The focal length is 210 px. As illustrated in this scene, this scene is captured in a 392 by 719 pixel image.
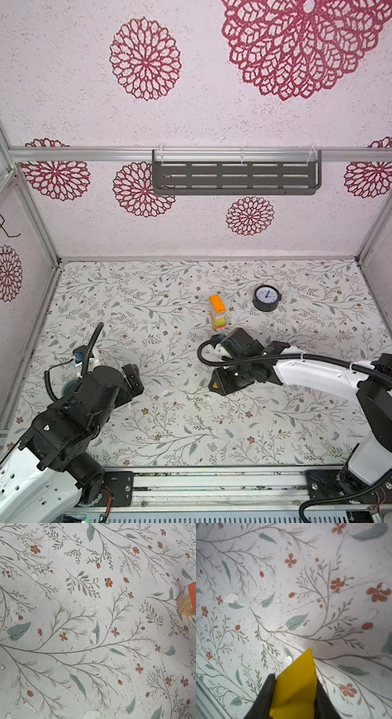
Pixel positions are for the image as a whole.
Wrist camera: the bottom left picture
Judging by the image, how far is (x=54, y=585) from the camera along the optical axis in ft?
0.99

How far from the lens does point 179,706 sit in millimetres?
355

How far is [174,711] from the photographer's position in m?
0.35

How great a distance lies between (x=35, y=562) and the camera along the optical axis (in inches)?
11.69

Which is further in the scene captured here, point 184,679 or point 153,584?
point 153,584

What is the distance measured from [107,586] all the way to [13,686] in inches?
8.05

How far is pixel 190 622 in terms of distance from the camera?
435mm

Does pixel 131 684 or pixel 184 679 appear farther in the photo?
pixel 184 679

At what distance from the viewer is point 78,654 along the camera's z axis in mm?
290

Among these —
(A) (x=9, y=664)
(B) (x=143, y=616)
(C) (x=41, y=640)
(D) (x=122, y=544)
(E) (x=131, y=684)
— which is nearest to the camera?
(A) (x=9, y=664)

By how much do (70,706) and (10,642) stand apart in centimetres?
10.4

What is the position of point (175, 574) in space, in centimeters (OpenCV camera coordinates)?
(15.4, -8.9, 45.8)

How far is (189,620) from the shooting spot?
433 millimetres

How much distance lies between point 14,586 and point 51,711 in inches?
6.10

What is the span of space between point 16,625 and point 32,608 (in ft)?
0.10

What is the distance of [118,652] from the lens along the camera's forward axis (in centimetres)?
32.6

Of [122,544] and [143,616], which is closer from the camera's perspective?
[143,616]

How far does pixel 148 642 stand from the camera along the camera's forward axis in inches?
14.29

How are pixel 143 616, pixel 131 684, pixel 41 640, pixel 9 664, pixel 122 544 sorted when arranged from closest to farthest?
pixel 9 664, pixel 41 640, pixel 131 684, pixel 143 616, pixel 122 544

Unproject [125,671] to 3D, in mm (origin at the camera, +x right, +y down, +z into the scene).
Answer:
(38, 70, 322)

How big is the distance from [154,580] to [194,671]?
16.8cm

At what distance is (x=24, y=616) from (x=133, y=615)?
0.18 meters

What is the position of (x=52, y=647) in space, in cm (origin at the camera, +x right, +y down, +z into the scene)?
(-6.1, 3.1, 27.3)
